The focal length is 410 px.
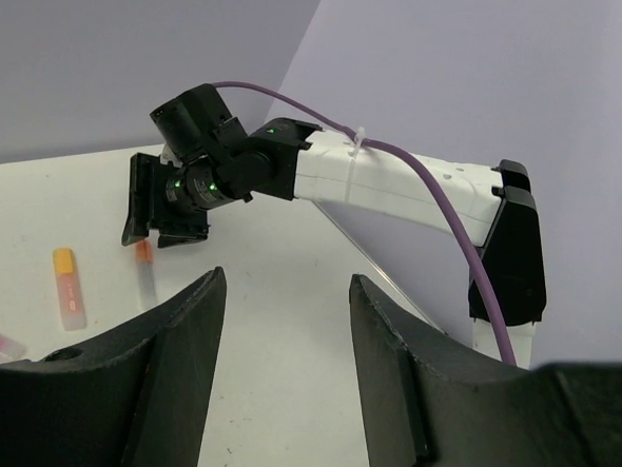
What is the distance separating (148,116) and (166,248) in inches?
10.28

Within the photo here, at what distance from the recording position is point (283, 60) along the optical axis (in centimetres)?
87.6

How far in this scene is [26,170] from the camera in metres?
0.60

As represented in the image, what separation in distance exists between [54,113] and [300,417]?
0.56 meters

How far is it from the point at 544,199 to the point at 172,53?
0.66 metres

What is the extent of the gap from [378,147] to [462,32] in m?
0.45

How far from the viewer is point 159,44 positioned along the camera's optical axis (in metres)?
0.64

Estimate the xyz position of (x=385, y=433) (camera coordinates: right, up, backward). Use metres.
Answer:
(0.016, -0.042, -0.087)

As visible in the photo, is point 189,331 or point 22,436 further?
point 189,331

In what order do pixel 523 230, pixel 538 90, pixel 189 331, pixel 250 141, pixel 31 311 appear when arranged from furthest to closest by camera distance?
pixel 538 90 > pixel 31 311 > pixel 250 141 > pixel 523 230 > pixel 189 331

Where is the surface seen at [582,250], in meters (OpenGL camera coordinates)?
(0.438, -0.027, -0.666)

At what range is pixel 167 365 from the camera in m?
0.09

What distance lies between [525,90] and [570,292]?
34.3cm

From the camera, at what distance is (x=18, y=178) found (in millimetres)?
587

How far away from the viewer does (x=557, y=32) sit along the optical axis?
1.992 ft

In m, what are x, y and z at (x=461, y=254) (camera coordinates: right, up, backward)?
(0.286, -0.040, -0.790)

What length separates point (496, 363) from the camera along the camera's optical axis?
75 mm

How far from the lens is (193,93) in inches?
15.60

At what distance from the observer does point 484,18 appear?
0.66m

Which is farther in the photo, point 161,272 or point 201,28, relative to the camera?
point 201,28

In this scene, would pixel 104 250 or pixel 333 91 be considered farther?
pixel 333 91

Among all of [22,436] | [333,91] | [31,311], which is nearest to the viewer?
[22,436]

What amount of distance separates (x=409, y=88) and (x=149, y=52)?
45.3 cm
